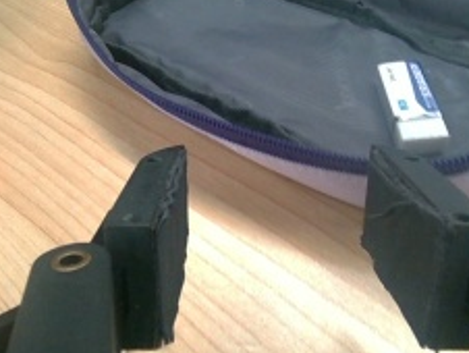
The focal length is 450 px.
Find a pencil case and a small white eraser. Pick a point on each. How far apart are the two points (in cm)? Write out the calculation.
Pencil case: at (247, 13), depth ≈ 24.3 cm
Small white eraser: at (414, 109), depth ≈ 17.3 cm
Gap across the image ≈ 8.6 cm
Depth gap = 24.3 - 17.3 = 7.0 cm
Total distance = √(gap across the image² + depth gap²) = √(8.6² + 7.0²) = 11.1 cm
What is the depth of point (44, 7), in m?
0.292
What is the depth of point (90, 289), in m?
0.060
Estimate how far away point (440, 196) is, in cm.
7.7
